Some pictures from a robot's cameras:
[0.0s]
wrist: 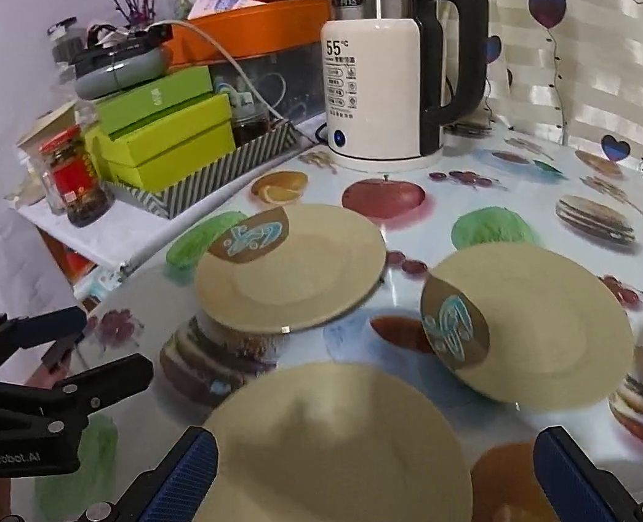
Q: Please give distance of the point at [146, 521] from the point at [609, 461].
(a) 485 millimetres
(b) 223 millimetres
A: (b) 223 millimetres
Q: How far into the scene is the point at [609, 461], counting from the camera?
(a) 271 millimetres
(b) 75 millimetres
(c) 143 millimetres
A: (c) 143 millimetres
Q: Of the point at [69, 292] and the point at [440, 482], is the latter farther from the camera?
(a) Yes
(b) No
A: (b) No
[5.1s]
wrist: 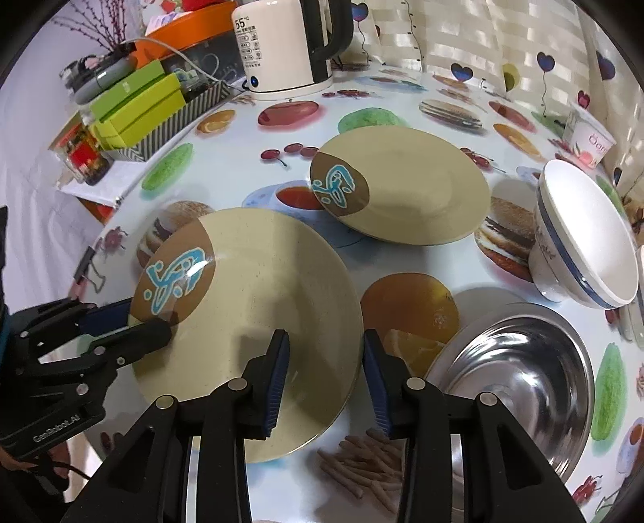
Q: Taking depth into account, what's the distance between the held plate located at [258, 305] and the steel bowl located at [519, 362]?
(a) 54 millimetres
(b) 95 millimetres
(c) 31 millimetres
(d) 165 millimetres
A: (d) 165 millimetres
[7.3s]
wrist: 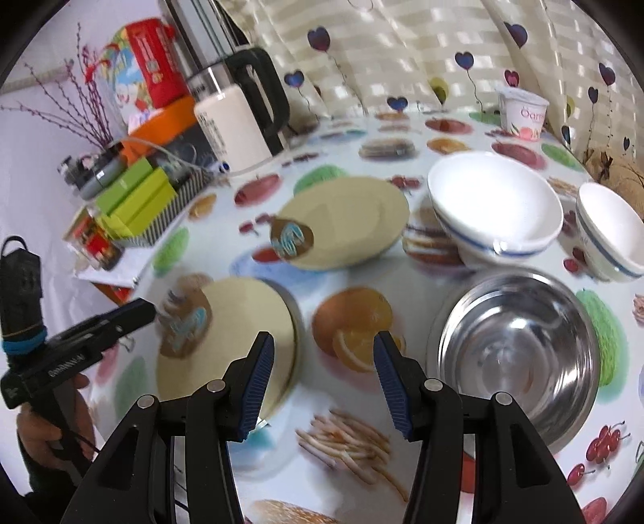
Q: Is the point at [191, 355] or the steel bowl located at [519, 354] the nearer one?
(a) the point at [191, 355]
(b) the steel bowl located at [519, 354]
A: (b) the steel bowl located at [519, 354]
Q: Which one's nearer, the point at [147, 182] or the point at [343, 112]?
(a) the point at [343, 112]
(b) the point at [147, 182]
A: (b) the point at [147, 182]
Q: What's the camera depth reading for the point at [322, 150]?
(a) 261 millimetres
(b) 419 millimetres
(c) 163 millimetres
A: (b) 419 millimetres
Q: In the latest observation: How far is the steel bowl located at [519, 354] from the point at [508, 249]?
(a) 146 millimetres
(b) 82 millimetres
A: (b) 82 millimetres
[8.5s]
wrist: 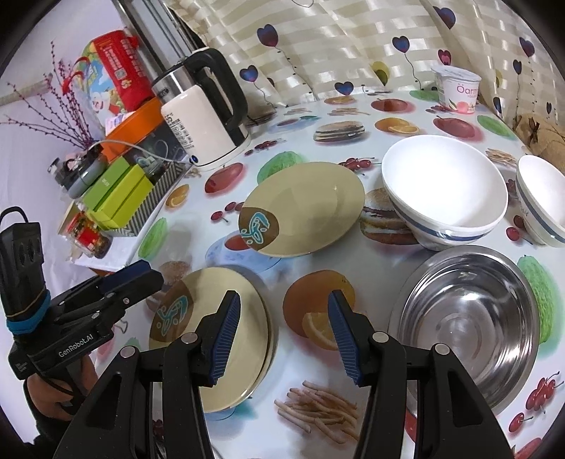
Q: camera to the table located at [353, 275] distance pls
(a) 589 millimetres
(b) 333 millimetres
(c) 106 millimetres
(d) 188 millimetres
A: (d) 188 millimetres
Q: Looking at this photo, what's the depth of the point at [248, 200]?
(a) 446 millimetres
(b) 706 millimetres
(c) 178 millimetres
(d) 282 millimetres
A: (d) 282 millimetres
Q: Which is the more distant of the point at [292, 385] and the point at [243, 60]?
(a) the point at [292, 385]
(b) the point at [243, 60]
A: (b) the point at [243, 60]
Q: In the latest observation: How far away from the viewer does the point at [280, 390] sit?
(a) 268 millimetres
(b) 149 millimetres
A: (b) 149 millimetres
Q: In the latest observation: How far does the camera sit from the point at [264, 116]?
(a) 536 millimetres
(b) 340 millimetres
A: (a) 536 millimetres
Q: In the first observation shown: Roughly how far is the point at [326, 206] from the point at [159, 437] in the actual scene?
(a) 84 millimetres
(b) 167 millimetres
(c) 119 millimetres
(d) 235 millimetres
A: (d) 235 millimetres
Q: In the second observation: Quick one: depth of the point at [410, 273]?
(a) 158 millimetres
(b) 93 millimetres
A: (a) 158 millimetres
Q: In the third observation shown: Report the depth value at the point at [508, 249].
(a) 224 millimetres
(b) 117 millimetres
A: (b) 117 millimetres
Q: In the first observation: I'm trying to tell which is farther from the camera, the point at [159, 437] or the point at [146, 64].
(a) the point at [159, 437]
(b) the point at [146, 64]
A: (b) the point at [146, 64]
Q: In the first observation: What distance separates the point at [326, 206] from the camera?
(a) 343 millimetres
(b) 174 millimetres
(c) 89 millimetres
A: (a) 343 millimetres
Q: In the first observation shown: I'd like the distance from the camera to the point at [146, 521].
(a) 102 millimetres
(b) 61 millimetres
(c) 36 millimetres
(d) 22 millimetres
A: (b) 61 millimetres
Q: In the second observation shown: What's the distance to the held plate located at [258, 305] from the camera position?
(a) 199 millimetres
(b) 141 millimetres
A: (b) 141 millimetres
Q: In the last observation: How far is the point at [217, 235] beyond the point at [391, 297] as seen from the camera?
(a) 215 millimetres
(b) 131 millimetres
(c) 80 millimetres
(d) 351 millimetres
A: (b) 131 millimetres
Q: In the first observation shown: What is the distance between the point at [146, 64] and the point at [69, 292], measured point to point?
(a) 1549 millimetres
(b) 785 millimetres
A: (b) 785 millimetres
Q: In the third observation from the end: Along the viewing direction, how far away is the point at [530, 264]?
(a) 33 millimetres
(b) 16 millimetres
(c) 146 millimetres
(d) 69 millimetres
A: (c) 146 millimetres
